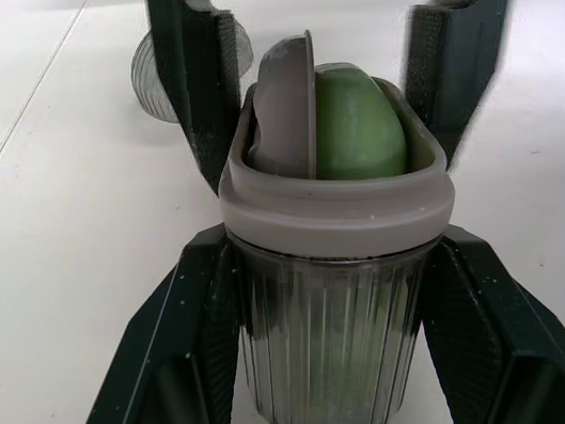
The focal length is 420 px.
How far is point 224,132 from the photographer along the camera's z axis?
8.4 cm

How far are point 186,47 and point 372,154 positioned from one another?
0.041 metres

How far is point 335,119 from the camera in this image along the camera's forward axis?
0.073 meters

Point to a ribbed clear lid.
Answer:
(152, 77)

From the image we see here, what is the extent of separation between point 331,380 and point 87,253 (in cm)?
10.8

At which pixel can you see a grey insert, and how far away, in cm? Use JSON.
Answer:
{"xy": [284, 103], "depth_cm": 7.4}

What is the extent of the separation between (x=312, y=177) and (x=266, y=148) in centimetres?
1.1

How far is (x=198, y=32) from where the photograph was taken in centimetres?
7.9

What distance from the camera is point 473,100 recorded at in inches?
3.06

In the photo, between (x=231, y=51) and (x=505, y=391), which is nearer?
(x=505, y=391)

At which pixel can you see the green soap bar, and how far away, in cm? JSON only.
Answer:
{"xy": [359, 125], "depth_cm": 7.3}

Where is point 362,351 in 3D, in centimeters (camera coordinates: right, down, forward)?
(1.5, 2.6, 7.9)

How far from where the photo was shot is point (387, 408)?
0.091m

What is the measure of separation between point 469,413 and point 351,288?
0.028m

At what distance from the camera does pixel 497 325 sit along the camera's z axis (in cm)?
6.1

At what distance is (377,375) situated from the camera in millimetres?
85

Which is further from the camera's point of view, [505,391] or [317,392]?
[317,392]

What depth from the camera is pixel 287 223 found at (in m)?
0.066

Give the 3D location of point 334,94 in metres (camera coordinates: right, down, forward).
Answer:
(0.009, -0.021, 0.075)

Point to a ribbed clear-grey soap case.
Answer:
(332, 349)
